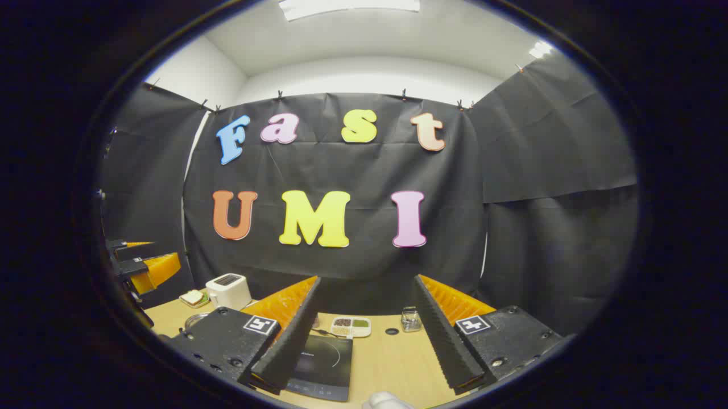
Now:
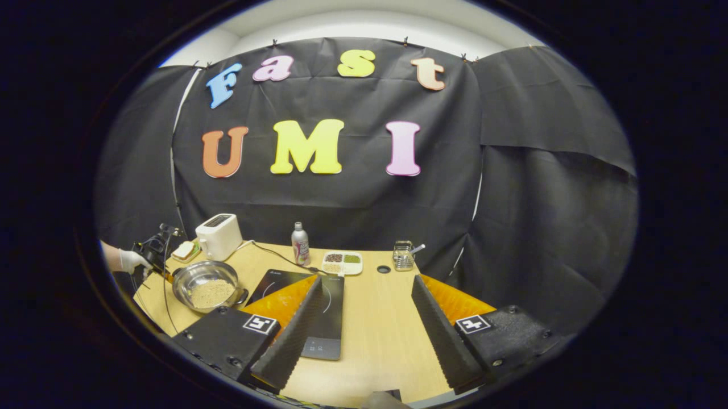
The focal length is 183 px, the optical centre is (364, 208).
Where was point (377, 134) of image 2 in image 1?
[383, 206]
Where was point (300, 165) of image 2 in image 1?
[308, 237]
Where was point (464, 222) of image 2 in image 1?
[472, 281]
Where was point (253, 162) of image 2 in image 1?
[262, 230]
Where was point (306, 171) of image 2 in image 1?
[314, 243]
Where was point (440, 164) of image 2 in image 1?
[445, 229]
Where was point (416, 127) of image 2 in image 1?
[420, 196]
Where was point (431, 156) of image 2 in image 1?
[436, 223]
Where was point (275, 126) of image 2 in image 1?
[283, 195]
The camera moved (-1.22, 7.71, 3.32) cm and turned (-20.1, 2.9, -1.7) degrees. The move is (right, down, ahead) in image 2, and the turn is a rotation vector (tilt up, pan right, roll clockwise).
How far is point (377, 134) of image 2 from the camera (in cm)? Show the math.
In image 1: (383, 206)
Lens distortion: too large to triangulate
Depth by eye: about 77.5 cm
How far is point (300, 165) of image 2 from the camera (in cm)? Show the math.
In image 1: (308, 237)
Lens distortion: too large to triangulate
Depth by eye: about 79.7 cm
